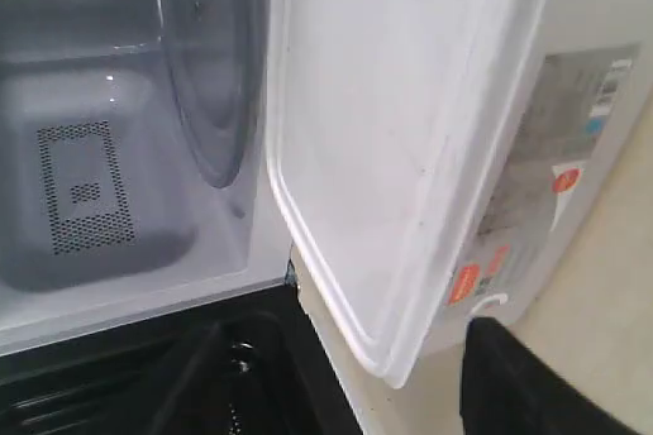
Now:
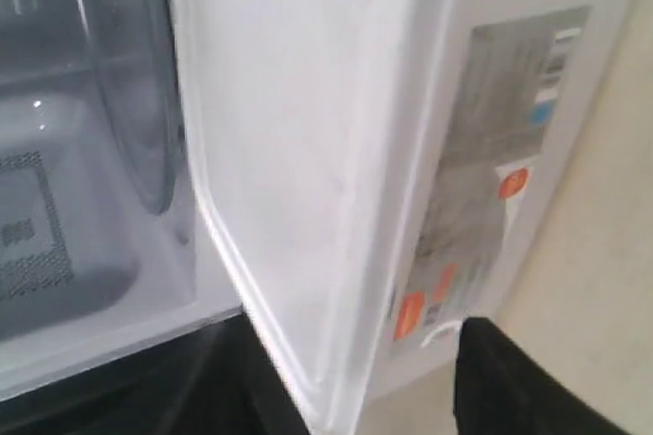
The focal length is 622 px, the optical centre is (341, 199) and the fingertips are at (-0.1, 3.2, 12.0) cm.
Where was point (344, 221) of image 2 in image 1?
[418, 201]
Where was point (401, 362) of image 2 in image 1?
[452, 324]
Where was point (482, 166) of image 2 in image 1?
[541, 164]
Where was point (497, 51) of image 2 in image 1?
[565, 73]
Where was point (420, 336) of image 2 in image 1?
[471, 304]
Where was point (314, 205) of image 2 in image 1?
[390, 186]
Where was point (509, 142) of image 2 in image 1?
[565, 146]
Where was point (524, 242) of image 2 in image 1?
[570, 229]
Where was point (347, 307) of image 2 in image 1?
[414, 275]
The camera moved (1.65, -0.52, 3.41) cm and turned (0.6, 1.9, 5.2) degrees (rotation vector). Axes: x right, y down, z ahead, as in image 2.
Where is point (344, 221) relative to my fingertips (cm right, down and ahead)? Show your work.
Same point in image 1: (418, 201)
Lens distortion: small
With the camera's turn undone = (418, 201) rotated by (-0.6, -1.9, -5.2) degrees = (397, 201)
Shift in x = 397 - 344 = 53 px
Pixels from centre = 397 - 341 = 56 px
Depth = (focal length × move right - pixels from centre × move ahead) / shift = (622 × 1.65 - 56 × 3.41) / 53 = (1026.3 - 190.96) / 53 = 835.34 / 53 = 15.8 cm
Right of the camera = (x - centre x) × depth / focal length = (344 - 341) × 15.8 / 622 = 0.1 cm
Down from the camera = (y - centre y) × depth / focal length = (221 - 199) × 15.8 / 622 = 0.6 cm
Offset = (right, down, depth) - fingertips = (0.1, 0.6, 15.8) - (-0.1, 3.2, 12.0) = (0.2, -2.6, 3.8) cm
Between the fingers? no
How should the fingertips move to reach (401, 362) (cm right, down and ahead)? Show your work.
Same point in image 1: (452, 324)
Lens distortion: small
With the camera's turn undone = (452, 324) rotated by (-0.6, -1.9, -5.2) degrees = (442, 320)
Shift in y = 320 - 362 = -42 px
Pixels from centre = 320 - 199 = 121 px
Depth = (focal length × move down - pixels from centre × move ahead) / shift = (622 × (-0.52) - 121 × 3.41) / (-42) = (-323.44 - 412.61) / (-42) = -736.05 / (-42) = 17.5 cm
Right of the camera = (x - centre x) × depth / focal length = (401 - 341) × 17.5 / 622 = 1.7 cm
Down from the camera = (y - centre y) × depth / focal length = (362 - 199) × 17.5 / 622 = 4.6 cm
Offset = (right, down, depth) - fingertips = (1.7, 4.6, 17.5) - (-0.1, 3.2, 12.0) = (1.8, 1.4, 5.5) cm
Between the fingers? no
